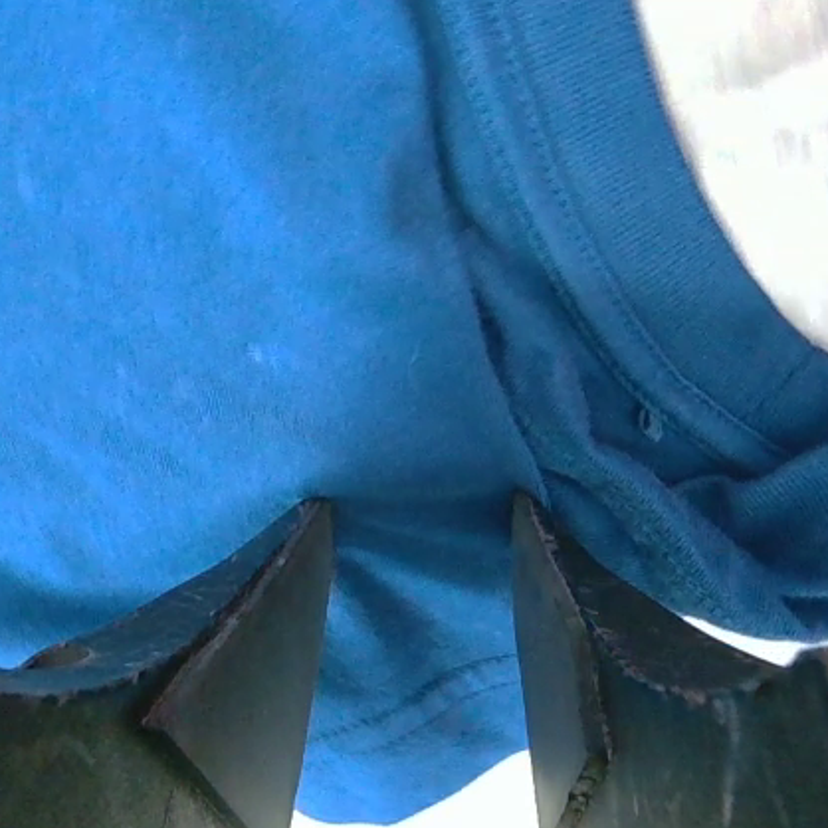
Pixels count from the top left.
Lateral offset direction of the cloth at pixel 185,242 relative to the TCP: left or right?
left
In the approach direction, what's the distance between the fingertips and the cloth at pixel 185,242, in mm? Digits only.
26
